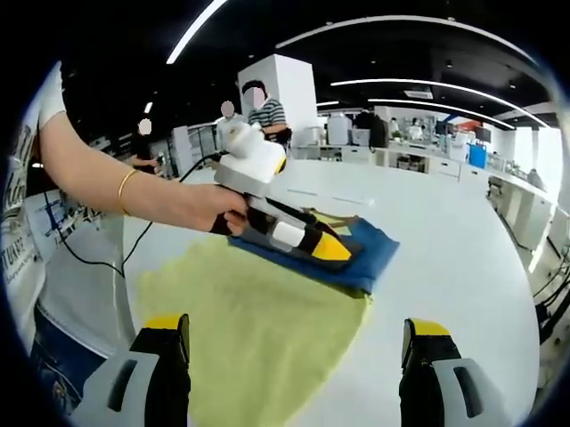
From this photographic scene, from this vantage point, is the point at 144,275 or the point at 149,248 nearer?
the point at 144,275

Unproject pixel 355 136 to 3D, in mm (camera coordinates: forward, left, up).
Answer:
(2131, -812, 1209)

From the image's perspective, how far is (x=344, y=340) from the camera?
6.71 inches

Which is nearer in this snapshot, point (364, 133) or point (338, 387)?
point (338, 387)

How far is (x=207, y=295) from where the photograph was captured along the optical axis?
0.246 m

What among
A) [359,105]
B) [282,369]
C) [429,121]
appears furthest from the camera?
[359,105]

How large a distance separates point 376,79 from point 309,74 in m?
2.379

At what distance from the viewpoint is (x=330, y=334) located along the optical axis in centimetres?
18.0

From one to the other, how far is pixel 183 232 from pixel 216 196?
33.9cm

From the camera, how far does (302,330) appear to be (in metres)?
0.189

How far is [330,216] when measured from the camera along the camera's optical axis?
1.399ft

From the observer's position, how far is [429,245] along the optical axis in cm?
28.4

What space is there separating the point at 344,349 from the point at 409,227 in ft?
0.983

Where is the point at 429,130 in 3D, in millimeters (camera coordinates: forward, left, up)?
(3747, -3883, 2834)

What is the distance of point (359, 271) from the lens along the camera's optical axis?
24.9 cm

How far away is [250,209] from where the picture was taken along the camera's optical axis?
19.2 centimetres

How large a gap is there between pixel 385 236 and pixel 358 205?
0.558 ft
